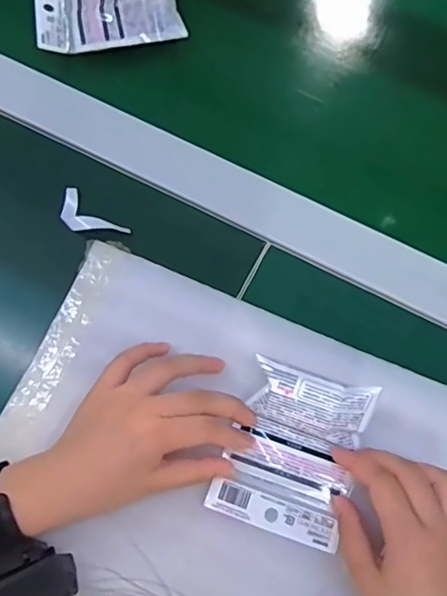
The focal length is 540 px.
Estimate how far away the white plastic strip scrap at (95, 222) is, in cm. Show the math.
Edge pixels: (67, 187), (129, 234)
True span ≈ 6.5 cm
Apparent span = √((129 − 67)² + (234 − 187)²) = 78 px
Depth = focal length × true span ÷ apparent span = 540 × 6.5 ÷ 78 = 45.0 cm
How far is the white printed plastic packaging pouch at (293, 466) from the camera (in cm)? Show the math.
Edge pixels: (313, 374), (268, 531)
True span ≈ 11.7 cm
Apparent span = √((313 − 268)² + (531 − 374)²) = 163 px
Depth = focal length × true span ÷ apparent span = 540 × 11.7 ÷ 163 = 38.8 cm
